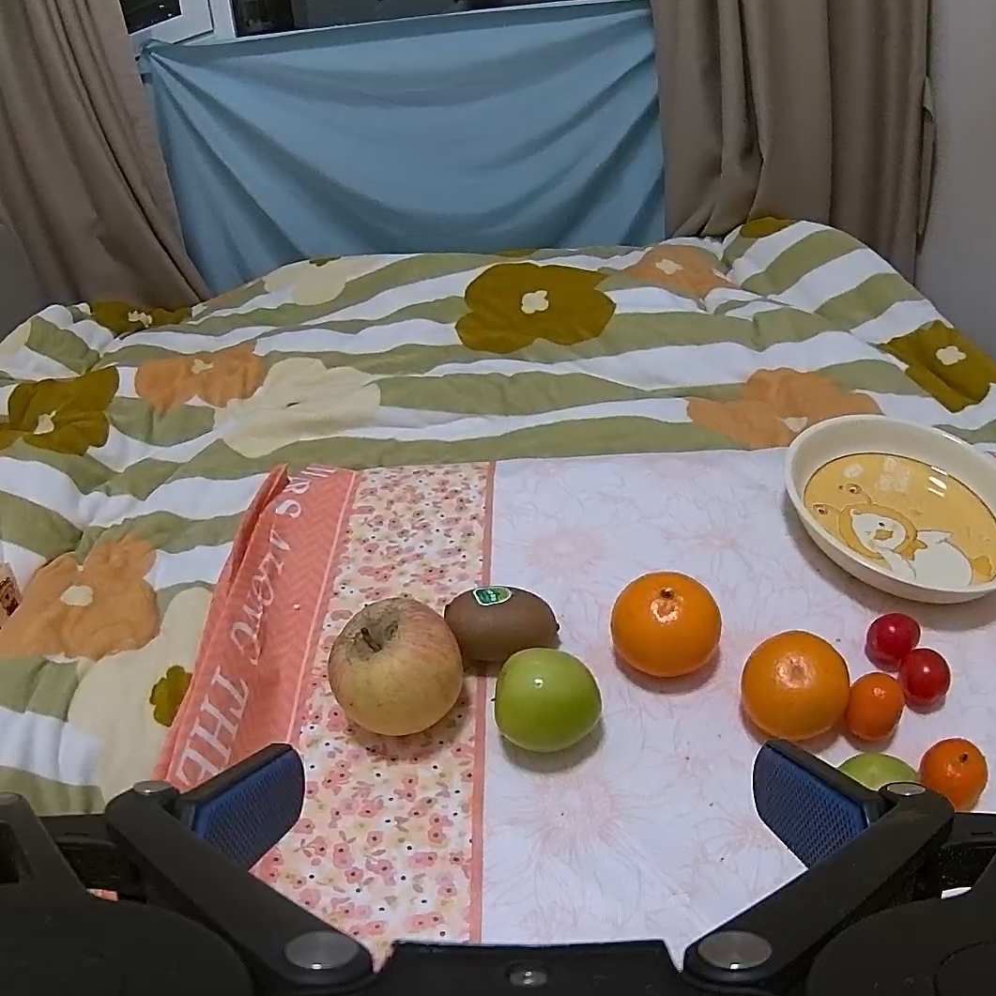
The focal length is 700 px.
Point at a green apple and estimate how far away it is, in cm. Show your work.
Pixel: (548, 702)
Edges: (494, 700), (601, 700)
Apparent size = 601 − 494 = 107 px
Actual size ≈ 5.4 cm
Depth = focal length × actual size ÷ apparent size = 700 × 5.4 ÷ 107 = 35.3 cm
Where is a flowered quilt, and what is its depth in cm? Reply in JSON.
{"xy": [130, 431], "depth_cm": 95.5}
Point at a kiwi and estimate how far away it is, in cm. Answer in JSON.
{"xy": [496, 621], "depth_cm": 38.8}
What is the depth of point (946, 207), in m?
1.18
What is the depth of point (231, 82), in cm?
116.0
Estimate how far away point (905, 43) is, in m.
0.99
